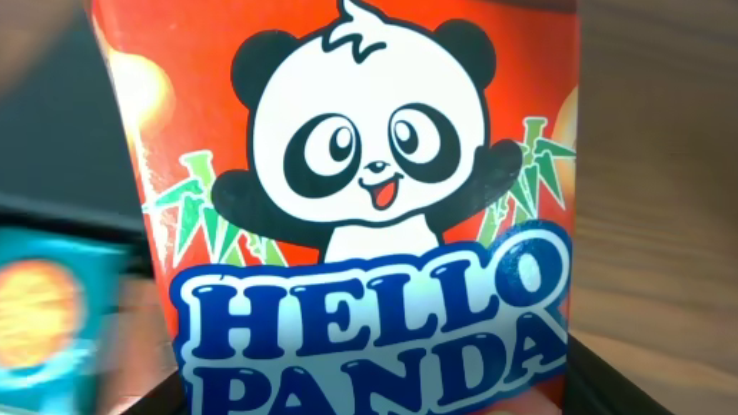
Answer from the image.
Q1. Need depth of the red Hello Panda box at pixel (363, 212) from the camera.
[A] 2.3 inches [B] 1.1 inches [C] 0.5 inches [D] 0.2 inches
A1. A

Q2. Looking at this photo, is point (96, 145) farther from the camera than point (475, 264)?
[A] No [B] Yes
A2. B

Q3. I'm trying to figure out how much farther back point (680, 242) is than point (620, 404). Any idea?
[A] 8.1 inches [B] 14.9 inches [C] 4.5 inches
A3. A

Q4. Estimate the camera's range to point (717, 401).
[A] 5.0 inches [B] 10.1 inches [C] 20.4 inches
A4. B

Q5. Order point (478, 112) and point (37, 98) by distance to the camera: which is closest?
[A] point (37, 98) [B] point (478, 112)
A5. B

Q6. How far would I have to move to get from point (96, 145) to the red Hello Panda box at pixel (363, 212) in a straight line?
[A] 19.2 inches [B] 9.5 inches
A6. B

